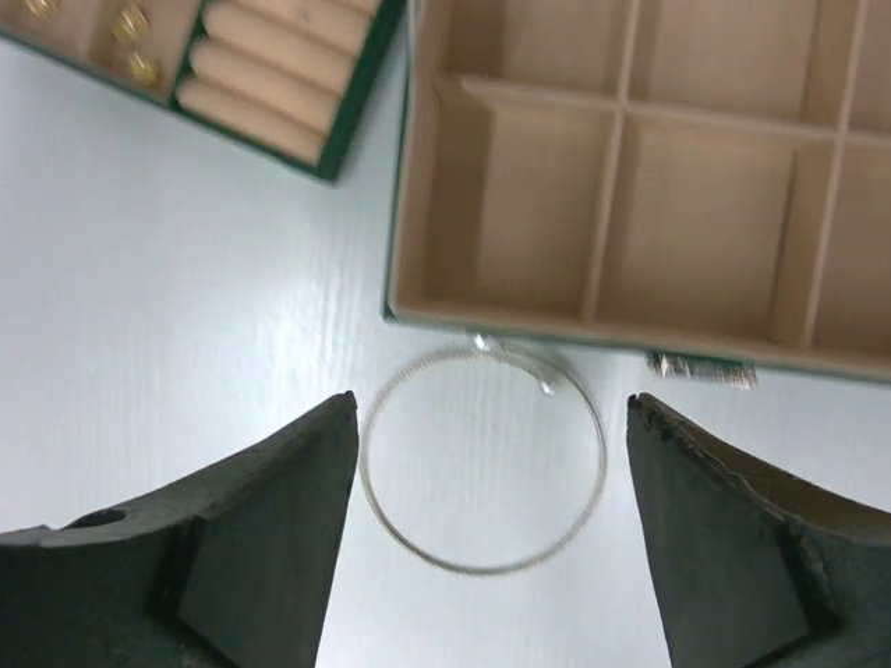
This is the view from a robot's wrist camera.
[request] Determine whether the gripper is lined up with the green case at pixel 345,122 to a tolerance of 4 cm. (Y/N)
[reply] N
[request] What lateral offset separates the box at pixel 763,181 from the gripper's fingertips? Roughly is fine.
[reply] right 11 cm
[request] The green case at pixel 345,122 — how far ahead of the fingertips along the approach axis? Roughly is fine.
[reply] about 14 cm
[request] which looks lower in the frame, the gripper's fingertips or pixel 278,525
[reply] pixel 278,525
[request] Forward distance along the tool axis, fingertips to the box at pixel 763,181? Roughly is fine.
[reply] about 13 cm
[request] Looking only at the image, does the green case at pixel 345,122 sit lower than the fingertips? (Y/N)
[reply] N
